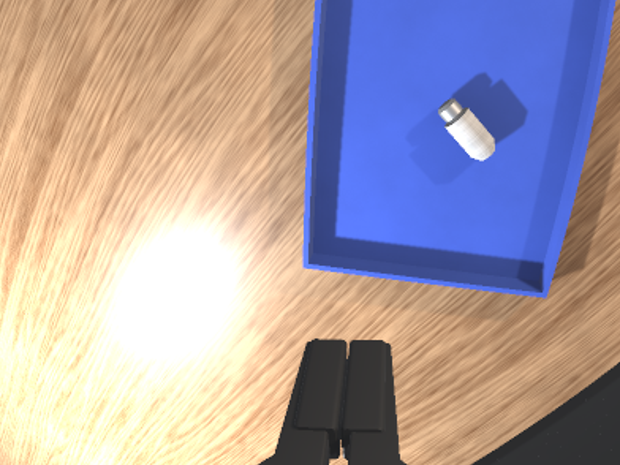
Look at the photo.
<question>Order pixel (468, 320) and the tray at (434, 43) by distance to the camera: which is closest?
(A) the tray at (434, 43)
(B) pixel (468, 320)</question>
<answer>(A) the tray at (434, 43)</answer>
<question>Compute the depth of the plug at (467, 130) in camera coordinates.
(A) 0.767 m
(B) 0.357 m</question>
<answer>(B) 0.357 m</answer>
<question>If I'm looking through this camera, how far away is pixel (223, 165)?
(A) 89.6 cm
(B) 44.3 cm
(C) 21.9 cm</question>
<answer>(B) 44.3 cm</answer>
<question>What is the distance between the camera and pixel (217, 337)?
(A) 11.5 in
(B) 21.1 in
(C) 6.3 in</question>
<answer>(B) 21.1 in</answer>
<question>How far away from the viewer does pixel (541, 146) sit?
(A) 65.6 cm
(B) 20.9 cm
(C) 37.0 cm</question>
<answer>(C) 37.0 cm</answer>
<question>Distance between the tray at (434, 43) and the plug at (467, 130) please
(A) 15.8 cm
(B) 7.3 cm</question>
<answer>(B) 7.3 cm</answer>
